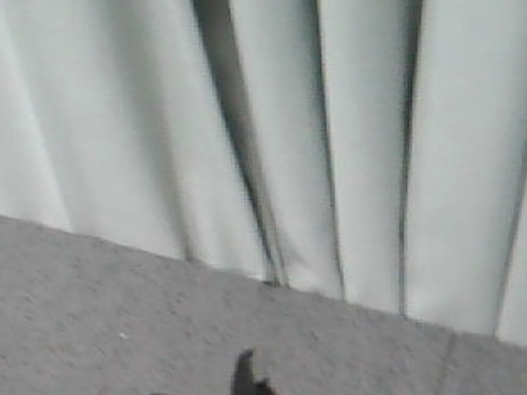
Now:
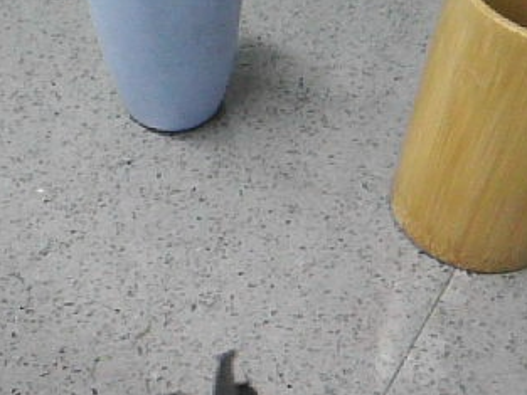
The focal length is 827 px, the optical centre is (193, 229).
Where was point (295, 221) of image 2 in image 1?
out of view
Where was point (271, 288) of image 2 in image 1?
out of view
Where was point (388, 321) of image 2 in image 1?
out of view
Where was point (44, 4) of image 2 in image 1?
out of view
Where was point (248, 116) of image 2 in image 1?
out of view
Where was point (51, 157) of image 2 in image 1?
out of view
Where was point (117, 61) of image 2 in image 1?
out of view
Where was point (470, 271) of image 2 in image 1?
out of view
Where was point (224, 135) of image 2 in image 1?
out of view
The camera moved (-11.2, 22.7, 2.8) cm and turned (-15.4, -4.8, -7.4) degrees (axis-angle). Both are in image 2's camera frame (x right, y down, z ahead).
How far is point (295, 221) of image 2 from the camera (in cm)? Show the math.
Match in image 1: out of view, so can't triangulate
Estimated depth ≈ 39.8 cm
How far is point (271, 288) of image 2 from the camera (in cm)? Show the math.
Match in image 1: out of view, so can't triangulate
Estimated depth ≈ 37.5 cm
